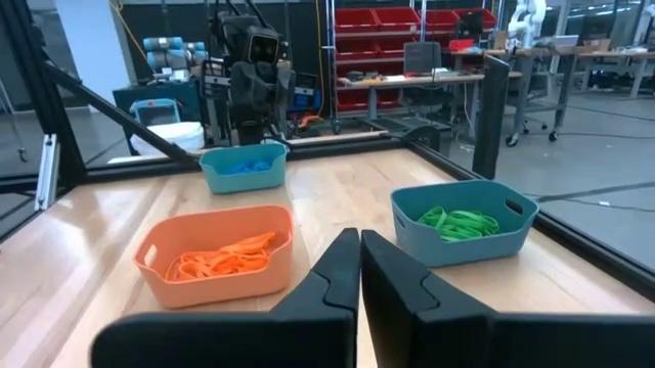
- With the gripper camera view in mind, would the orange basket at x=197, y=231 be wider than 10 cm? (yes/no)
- Yes
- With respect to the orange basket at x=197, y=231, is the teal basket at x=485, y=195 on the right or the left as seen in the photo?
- Right
